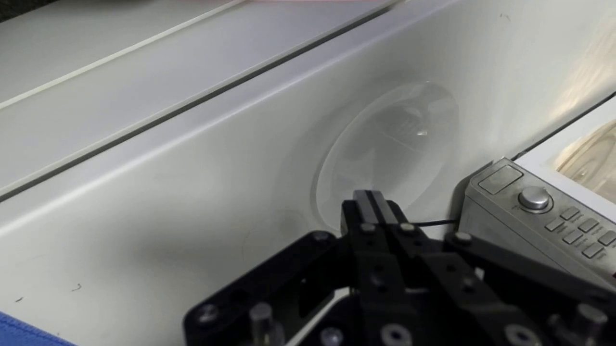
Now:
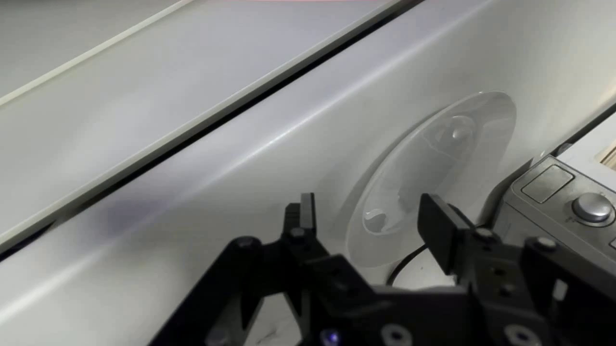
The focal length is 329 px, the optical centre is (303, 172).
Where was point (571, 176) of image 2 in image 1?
[521, 173]
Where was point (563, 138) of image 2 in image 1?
[521, 146]
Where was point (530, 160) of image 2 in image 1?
[490, 162]
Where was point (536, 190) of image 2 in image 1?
[490, 184]
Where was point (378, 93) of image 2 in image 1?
[338, 77]
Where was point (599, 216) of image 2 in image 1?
[539, 204]
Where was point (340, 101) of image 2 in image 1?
[309, 78]
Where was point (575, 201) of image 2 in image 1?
[521, 192]
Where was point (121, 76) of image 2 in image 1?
[154, 67]
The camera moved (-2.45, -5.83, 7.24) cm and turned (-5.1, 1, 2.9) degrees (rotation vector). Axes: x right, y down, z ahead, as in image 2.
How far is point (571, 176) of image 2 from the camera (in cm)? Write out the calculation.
In image 1: (521, 173)
Lens distortion: small
Corrected for the turn = (521, 173) rotated by (5.1, -1, -2.9) degrees = (513, 133)
Shift in x = 513 − 571 = -58 px
Pixels from centre = 513 − 303 = 210 px
Depth = (focal length × move right − pixels from centre × move ahead) / shift = (329 × (-2.45) − 210 × 7.24) / (-58) = (-806.05 − 1520.4) / (-58) = -2326.45 / (-58) = 40.1 cm
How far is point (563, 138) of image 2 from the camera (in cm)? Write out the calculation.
In image 1: (521, 146)
Lens distortion: small
Corrected for the turn = (521, 146) rotated by (5.1, -1, -2.9) degrees = (513, 106)
Shift in x = 513 − 563 = -50 px
Pixels from centre = 513 − 303 = 210 px
Depth = (focal length × move right − pixels from centre × move ahead) / shift = (329 × (-2.45) − 210 × 7.24) / (-50) = (-806.05 − 1520.4) / (-50) = -2326.45 / (-50) = 46.5 cm
